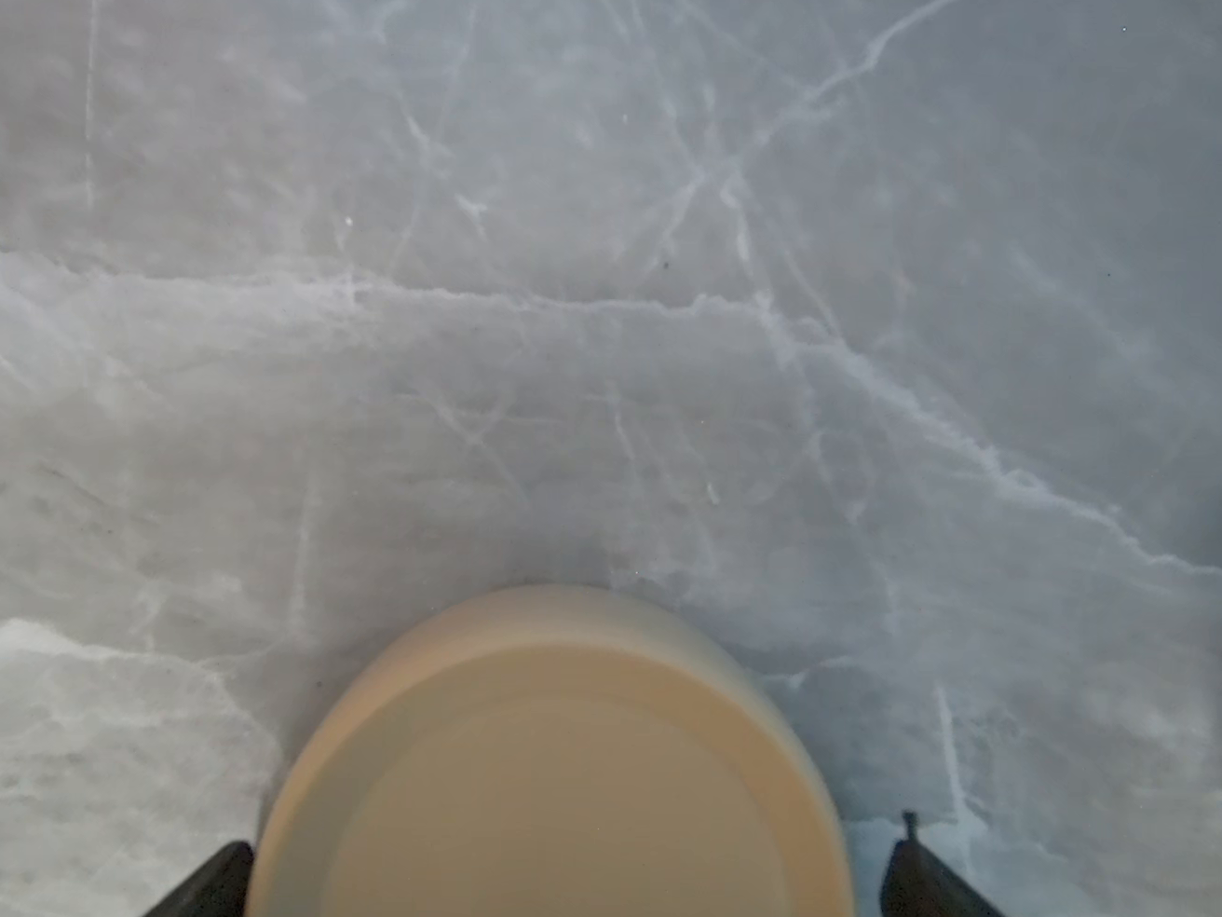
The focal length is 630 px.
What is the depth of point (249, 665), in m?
0.098
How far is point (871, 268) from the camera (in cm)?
10.1
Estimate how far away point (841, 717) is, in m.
0.102
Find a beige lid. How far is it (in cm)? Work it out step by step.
Pixel: (549, 891)
Opposite edges: (263, 839), (841, 839)
Size in the image = 841 - 263 = 578 px
True size ≈ 7.3 cm
Distance = focal length · true size / size in the image = 630 · 7.3 / 578 = 8.0 cm
